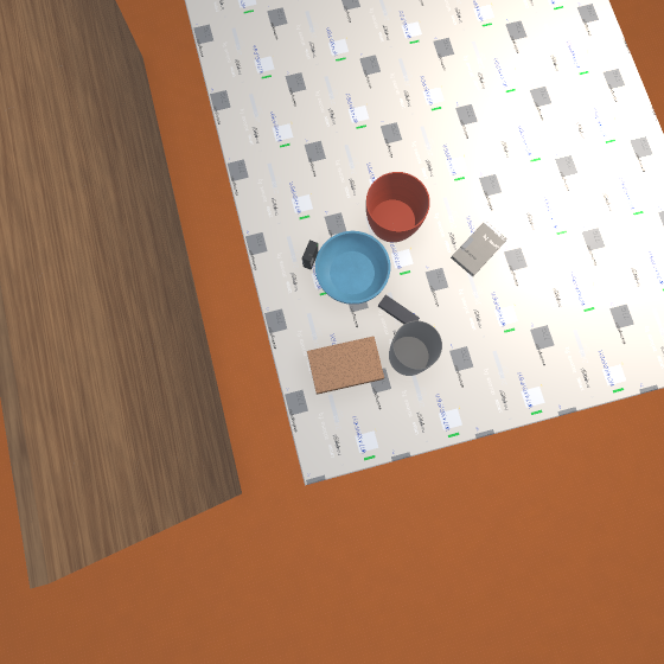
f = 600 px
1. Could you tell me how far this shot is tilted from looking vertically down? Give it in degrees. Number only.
11
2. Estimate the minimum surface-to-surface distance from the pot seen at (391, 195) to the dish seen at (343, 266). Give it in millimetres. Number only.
9
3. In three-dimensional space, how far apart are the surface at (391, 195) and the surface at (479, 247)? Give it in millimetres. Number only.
198
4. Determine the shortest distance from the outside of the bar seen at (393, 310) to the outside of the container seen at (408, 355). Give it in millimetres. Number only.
11
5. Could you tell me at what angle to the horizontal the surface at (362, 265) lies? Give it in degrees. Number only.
0
